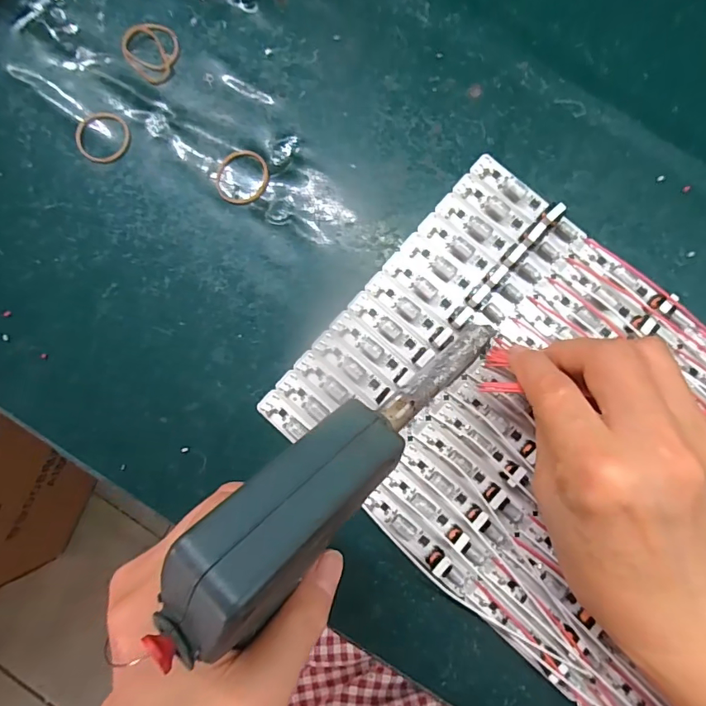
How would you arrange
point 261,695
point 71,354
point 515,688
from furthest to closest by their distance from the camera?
point 71,354 → point 515,688 → point 261,695

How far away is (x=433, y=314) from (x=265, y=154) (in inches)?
5.33

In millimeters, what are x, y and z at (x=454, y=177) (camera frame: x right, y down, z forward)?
(58, -101, 271)

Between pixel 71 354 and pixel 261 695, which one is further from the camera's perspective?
pixel 71 354

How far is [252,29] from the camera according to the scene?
0.936 feet

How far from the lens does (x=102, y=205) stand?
0.28 metres

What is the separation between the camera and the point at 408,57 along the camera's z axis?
10.88 inches

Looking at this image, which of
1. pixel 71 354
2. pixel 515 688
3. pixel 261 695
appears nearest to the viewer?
pixel 261 695

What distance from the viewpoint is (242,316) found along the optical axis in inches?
10.60

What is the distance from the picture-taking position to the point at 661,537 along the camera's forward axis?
170 mm

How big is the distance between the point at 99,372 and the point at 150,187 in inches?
4.45

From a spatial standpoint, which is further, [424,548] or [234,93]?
[234,93]

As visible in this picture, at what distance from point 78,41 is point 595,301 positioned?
347 millimetres

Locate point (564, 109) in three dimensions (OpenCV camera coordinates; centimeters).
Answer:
(12.0, -13.8, 26.8)

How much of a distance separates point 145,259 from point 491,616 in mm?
274

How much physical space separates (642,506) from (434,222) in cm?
17.2

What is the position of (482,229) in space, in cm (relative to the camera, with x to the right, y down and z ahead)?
(7.1, -6.8, 25.8)

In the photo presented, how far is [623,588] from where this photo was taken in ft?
0.59

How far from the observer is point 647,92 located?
265mm

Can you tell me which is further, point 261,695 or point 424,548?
point 424,548

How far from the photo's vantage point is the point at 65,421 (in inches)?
10.69

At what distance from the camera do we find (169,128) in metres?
0.28

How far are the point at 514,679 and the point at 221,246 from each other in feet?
0.93
